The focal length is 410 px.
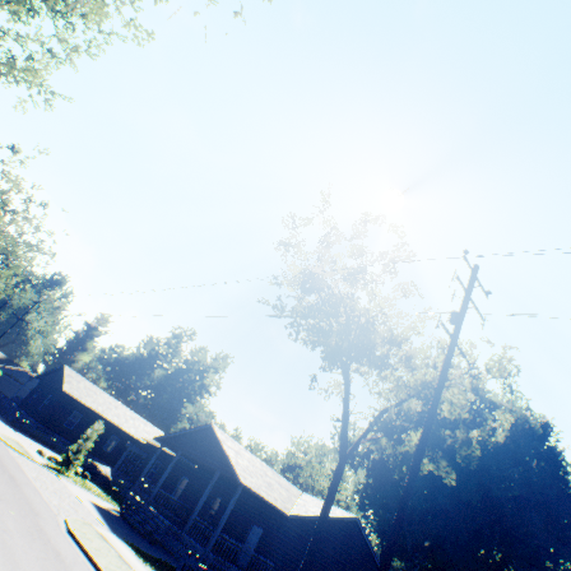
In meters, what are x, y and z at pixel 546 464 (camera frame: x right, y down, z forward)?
(26.71, 17.95, 41.20)

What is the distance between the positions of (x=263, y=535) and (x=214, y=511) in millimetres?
8468

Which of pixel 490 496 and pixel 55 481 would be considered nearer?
pixel 55 481

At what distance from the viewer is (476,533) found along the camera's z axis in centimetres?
4052

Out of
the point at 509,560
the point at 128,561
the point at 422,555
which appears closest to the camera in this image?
the point at 128,561

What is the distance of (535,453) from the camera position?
126 feet

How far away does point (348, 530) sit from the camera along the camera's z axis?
2998 cm

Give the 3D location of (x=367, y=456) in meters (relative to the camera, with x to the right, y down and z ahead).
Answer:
(9.28, 18.19, 45.67)

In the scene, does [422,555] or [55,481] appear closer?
[55,481]

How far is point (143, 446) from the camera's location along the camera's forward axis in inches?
1711

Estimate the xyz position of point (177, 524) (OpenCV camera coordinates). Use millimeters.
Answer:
(-6770, 15492, 29674)

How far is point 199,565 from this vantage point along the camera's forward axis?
685 inches

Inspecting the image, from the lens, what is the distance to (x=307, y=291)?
2495cm

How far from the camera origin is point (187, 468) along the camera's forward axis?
36.8 metres

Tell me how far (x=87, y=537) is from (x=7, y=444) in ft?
48.0

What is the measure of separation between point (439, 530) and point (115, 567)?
3394cm

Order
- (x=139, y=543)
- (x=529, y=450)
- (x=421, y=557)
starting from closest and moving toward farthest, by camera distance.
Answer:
1. (x=139, y=543)
2. (x=529, y=450)
3. (x=421, y=557)

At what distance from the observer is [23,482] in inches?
774

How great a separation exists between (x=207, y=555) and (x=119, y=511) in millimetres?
8780

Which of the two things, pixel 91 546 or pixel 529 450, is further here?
pixel 529 450

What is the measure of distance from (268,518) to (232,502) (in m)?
5.43

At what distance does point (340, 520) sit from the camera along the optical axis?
29.5 meters

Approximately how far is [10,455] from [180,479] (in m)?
15.1
